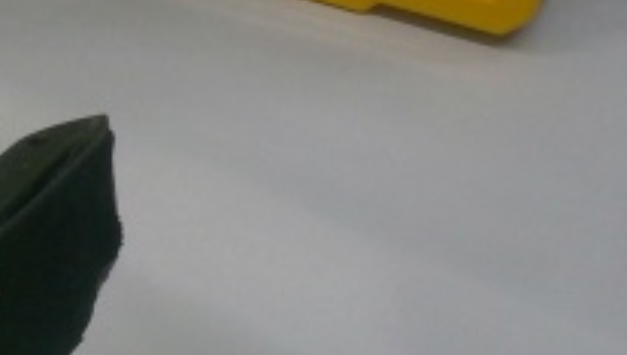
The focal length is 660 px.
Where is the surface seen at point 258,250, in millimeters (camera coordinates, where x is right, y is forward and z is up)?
(-17, 206, -22)

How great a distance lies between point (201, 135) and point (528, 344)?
0.437 ft

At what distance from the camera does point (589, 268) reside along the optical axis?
0.20 meters

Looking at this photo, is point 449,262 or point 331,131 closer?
point 449,262

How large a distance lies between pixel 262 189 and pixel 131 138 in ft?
0.19

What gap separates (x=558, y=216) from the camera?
21.6 cm

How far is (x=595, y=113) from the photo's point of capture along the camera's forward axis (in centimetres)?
25.6

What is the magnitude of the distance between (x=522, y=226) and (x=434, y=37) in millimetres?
115

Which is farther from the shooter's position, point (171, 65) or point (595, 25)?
point (595, 25)

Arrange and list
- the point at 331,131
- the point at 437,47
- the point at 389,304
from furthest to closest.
the point at 437,47 → the point at 331,131 → the point at 389,304

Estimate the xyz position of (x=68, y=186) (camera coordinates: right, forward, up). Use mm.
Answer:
(-26, 71, -1)

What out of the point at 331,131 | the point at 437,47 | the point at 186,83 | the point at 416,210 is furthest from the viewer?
the point at 437,47

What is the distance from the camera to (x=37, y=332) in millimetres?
73

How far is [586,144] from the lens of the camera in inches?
9.55

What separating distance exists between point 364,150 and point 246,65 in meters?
0.07

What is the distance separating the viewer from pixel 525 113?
25.5 centimetres

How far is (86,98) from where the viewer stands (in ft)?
0.86

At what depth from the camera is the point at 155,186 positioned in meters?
0.23

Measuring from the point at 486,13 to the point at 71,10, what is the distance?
19.4cm

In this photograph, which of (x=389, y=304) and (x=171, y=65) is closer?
(x=389, y=304)

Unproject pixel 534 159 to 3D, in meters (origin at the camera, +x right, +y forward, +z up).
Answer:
(0.079, 0.236, 0.007)

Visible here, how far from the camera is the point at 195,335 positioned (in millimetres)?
185

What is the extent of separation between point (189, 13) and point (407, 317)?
188mm
